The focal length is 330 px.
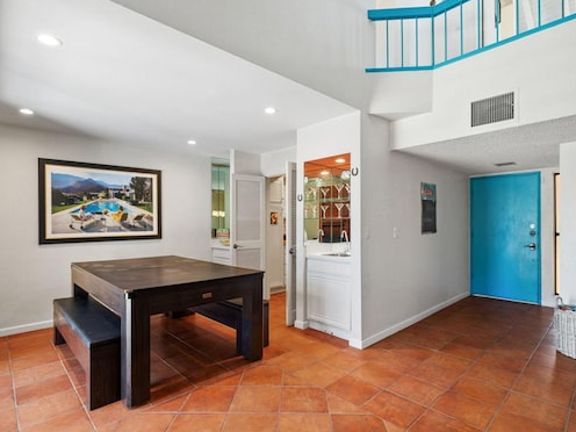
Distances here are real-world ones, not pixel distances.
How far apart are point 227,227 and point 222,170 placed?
1.37 m

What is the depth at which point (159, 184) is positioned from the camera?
16.4 ft

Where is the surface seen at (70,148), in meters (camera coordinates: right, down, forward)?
(-2.72, -0.84, 4.25)

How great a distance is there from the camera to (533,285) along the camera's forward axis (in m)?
4.79

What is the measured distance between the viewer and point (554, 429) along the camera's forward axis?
1.93 metres

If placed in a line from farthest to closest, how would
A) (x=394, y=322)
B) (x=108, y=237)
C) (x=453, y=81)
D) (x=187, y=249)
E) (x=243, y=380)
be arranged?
(x=187, y=249), (x=108, y=237), (x=394, y=322), (x=453, y=81), (x=243, y=380)

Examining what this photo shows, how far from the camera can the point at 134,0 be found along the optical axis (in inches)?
72.1

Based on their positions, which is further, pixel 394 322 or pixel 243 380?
pixel 394 322

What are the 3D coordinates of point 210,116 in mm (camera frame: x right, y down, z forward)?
(-804, -1035, 3513)

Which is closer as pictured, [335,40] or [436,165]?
[335,40]

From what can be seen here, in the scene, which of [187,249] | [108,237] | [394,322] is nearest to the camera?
[394,322]

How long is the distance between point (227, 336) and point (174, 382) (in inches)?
40.9

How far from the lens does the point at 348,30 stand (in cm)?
318

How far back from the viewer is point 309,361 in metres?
2.96

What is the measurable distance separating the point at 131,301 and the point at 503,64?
353 centimetres

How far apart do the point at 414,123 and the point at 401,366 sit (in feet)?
7.86

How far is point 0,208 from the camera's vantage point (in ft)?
12.4

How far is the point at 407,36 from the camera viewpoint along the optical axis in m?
4.19

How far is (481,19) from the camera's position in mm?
3521

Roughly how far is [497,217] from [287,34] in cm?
449

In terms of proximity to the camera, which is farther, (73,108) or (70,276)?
(70,276)

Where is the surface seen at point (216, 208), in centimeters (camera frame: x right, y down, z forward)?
(-171, -17, 800)

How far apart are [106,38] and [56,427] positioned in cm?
241
